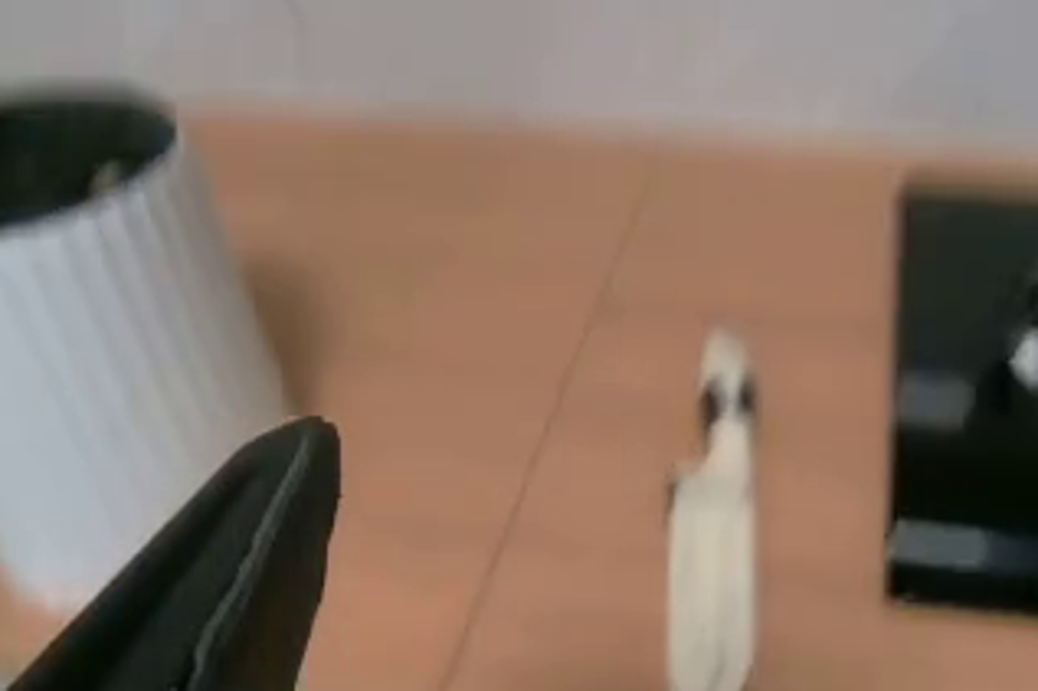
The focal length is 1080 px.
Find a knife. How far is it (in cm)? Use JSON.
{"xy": [712, 538], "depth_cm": 53.2}
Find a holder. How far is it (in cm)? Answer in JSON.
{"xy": [50, 325], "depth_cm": 41.7}
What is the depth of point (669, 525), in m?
0.555
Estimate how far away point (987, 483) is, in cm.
56.8
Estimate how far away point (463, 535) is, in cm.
55.2
